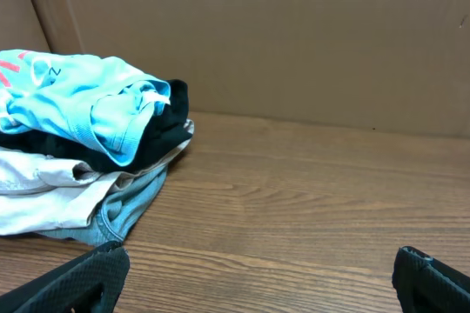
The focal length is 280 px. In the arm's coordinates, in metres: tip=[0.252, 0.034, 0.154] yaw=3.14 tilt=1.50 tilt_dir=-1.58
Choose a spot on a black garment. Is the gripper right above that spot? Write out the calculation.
Black garment: pixel (159, 122)
Going straight down, the gripper lands: below the image
Gap right in the image ≈ -0.123 m
Gap up in the image ≈ 0.270 m
Image right, in the arm's axes = (cos(yaw), sin(yaw)) = (cos(3.14), sin(3.14)) = (-1.000, 0.002)
Image up, in the arm's axes = (-sin(yaw), cos(yaw)) = (-0.002, -1.000)
Move = gap right · image right + gap up · image up = -0.123 · (-1.000, 0.002) + 0.270 · (-0.002, -1.000) = (0.122, -0.270) m
New position = tip + move = (0.252, 0.034) + (0.122, -0.270) = (0.374, -0.236) m
Length of the move = √(0.122² + (-0.270)²) = 0.296 m
Lined up (within 0.02 m)? 0.296 ≥ 0.02, so no
